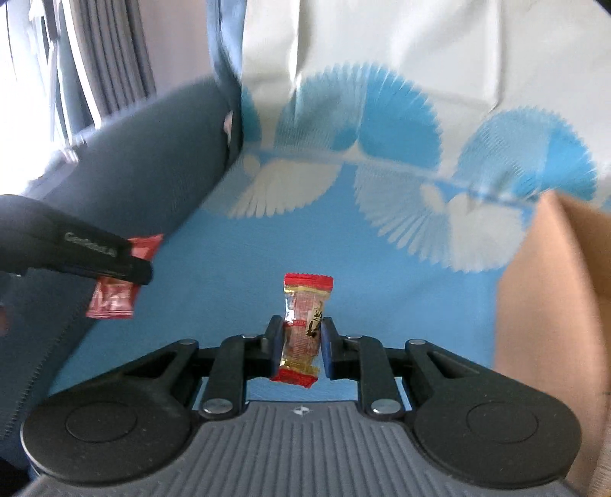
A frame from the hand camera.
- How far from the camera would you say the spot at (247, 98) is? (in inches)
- 17.3 inches
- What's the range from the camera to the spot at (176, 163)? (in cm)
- 36.9 centimeters
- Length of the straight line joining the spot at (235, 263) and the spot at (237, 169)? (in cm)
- 21.9 centimeters
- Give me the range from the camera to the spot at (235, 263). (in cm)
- 33.2 centimeters
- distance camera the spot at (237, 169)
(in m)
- 0.478 meters
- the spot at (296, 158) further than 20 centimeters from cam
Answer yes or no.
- Yes
